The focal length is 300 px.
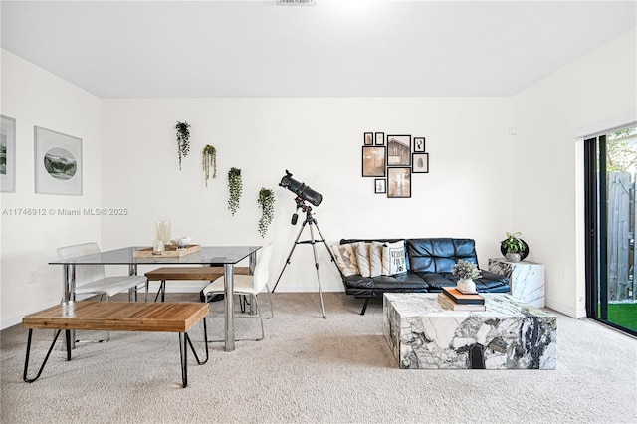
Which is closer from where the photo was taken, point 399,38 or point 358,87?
point 399,38

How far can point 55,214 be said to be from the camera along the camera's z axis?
3568 millimetres

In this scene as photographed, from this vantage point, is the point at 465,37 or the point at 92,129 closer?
the point at 465,37

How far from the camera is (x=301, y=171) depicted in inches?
169

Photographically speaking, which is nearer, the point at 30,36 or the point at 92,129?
the point at 30,36

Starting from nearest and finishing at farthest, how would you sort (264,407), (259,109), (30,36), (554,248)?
(264,407) → (30,36) → (554,248) → (259,109)

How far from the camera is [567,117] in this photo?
3363 millimetres

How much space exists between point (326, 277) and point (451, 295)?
2148 millimetres

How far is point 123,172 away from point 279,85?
256cm

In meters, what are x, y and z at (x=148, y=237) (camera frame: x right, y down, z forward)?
(-2.45, 0.37, 4.32)

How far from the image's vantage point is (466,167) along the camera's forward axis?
4320 mm

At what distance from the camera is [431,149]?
431 cm

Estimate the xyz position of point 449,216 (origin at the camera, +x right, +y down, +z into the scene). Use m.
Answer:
(1.89, 0.06, 4.33)

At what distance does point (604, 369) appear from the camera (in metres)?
2.20

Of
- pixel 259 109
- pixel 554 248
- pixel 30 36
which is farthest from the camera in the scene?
pixel 259 109

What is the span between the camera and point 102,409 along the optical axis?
180cm

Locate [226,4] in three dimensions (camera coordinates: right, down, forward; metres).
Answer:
(-0.73, -1.64, 2.36)

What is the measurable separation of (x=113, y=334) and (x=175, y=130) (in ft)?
9.02

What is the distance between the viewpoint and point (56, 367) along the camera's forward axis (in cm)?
226

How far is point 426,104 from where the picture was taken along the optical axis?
430 centimetres

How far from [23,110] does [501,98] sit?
5.90m

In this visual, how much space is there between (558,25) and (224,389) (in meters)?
3.98

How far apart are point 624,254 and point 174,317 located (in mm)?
4159
